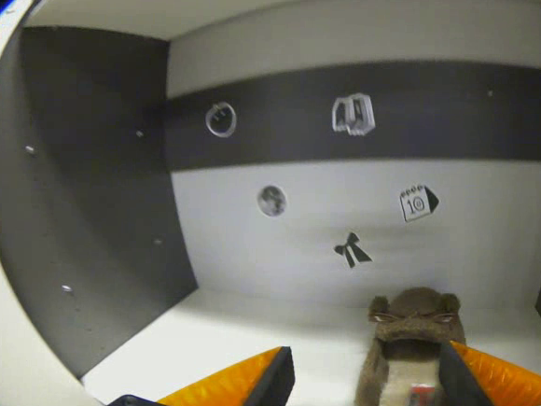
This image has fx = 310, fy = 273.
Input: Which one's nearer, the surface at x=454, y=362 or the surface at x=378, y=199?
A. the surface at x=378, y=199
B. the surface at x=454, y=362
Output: B
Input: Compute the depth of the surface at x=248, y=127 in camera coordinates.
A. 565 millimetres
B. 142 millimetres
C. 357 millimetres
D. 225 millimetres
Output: C
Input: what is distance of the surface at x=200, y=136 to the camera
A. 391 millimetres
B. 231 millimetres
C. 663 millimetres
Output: A
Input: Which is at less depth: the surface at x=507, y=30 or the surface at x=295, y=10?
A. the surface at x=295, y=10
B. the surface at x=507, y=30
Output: B
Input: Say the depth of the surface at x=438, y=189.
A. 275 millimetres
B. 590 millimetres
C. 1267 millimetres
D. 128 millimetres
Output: A
